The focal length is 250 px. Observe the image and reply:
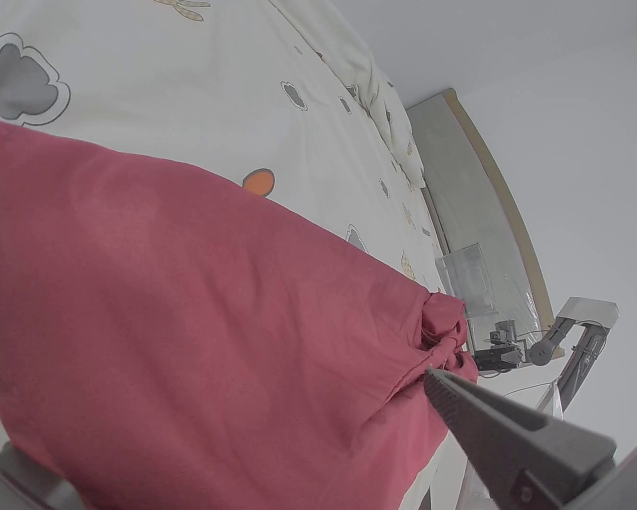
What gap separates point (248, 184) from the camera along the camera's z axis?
149 mm

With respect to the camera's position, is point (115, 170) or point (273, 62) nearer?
point (115, 170)

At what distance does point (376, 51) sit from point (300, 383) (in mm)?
1355

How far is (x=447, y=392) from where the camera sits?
0.07 meters

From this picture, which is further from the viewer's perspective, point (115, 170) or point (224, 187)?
point (224, 187)

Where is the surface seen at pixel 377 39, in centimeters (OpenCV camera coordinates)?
(27.9, -97.4, 88.5)

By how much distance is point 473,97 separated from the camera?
4.092 feet

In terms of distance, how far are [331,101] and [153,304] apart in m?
0.43

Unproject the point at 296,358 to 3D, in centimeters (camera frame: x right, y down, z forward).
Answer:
(-1.1, 5.5, 12.6)

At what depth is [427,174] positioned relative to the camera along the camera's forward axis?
121.9 centimetres

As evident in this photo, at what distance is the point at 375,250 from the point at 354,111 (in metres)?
0.39

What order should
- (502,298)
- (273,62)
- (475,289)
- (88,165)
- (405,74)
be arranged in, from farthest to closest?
(405,74)
(502,298)
(475,289)
(273,62)
(88,165)

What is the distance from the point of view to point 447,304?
37.4cm

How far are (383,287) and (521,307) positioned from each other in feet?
3.35

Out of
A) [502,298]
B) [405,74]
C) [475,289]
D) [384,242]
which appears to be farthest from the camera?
[405,74]

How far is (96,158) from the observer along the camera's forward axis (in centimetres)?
6.9

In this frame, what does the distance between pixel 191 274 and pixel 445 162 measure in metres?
1.38

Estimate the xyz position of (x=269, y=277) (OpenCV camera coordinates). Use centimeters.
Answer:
(-2.5, 1.2, 12.6)

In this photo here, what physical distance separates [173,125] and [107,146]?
0.04 m

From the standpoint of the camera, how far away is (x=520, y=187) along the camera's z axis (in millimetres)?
1049

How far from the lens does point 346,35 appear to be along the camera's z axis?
0.47 meters

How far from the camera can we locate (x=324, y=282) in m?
0.16

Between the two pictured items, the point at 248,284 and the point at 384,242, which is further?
the point at 384,242
